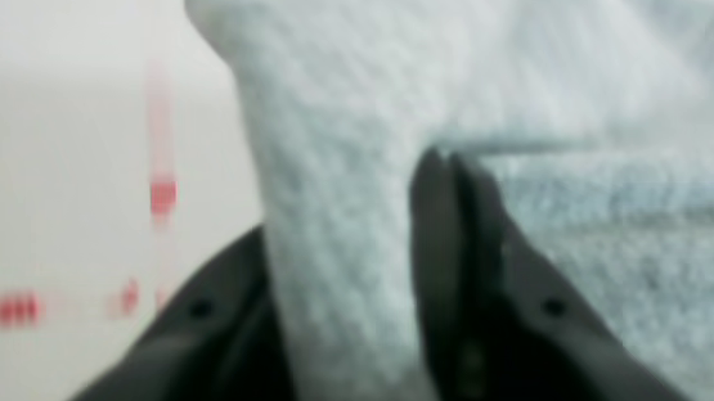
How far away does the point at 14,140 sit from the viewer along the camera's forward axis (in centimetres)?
27.2

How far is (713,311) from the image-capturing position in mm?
191

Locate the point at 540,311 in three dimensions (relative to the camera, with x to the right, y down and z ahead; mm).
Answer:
(23, 14, 86)

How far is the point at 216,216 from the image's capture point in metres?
0.26

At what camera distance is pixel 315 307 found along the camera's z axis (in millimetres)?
88

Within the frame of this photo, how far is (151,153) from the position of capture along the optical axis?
0.870ft

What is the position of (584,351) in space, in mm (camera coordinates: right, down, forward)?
(26, 17, 78)

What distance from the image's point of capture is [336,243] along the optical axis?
3.49 inches

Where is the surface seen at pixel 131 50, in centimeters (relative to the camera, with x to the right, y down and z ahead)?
(-8.6, -5.7, 27.6)

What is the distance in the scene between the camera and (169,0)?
27.9 cm

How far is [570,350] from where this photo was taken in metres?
0.08

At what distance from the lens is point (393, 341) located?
8.7 centimetres
